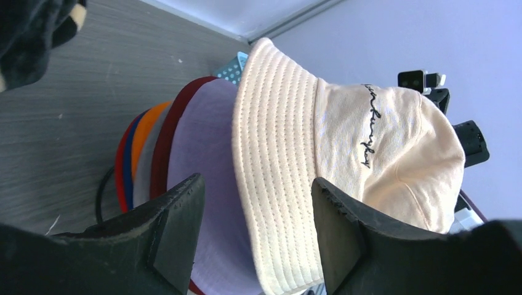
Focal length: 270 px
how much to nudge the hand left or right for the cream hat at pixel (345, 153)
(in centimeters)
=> 6.2 centimeters right
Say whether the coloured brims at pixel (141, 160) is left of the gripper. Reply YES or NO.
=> YES
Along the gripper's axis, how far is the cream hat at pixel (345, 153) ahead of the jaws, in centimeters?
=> approximately 3.6 centimeters
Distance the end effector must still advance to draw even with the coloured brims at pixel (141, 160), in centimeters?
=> approximately 5.4 centimeters
